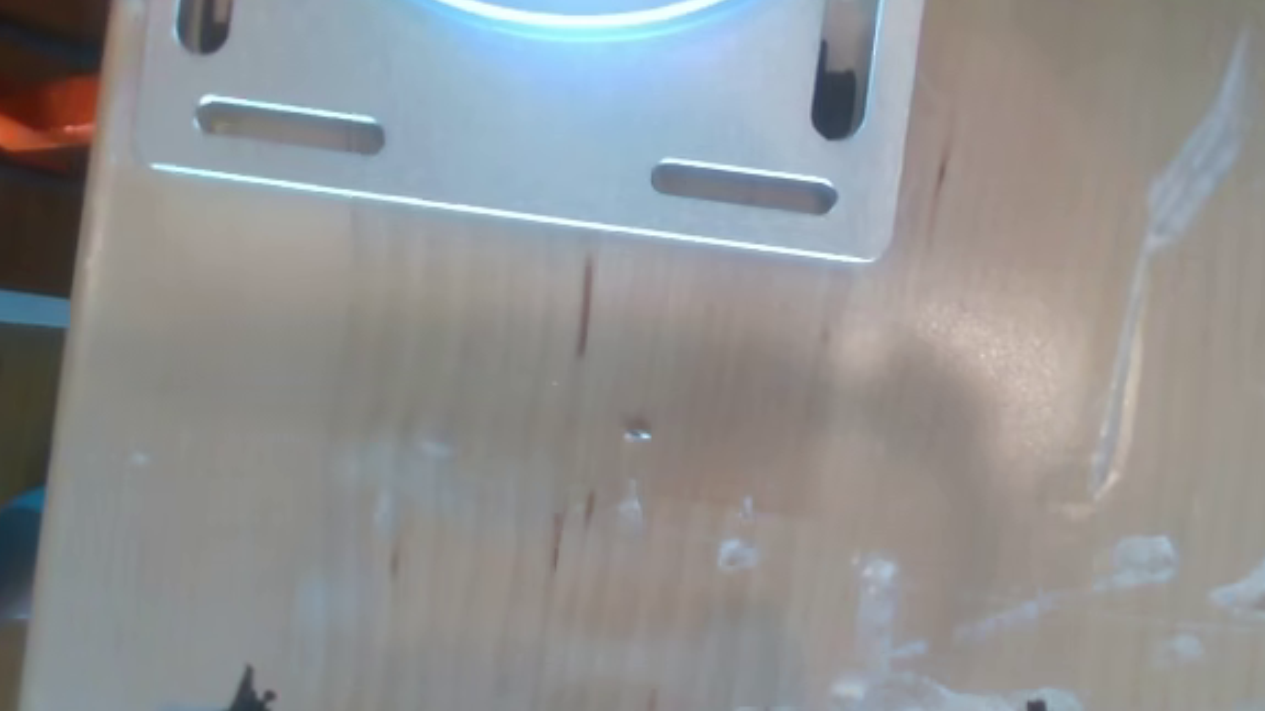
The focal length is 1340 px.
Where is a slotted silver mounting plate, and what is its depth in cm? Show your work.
Location: (529, 93)
Edge pixels: (139, 70), (914, 70)
Apparent span = 914 − 139 = 775 px
Real span ≈ 12.8 cm
Distance from the camera = focal length × real span ÷ apparent span = 1340 × 12.8 ÷ 775 = 22.1 cm
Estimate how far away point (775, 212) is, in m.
0.225
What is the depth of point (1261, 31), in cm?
22.9
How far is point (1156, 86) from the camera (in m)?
0.230
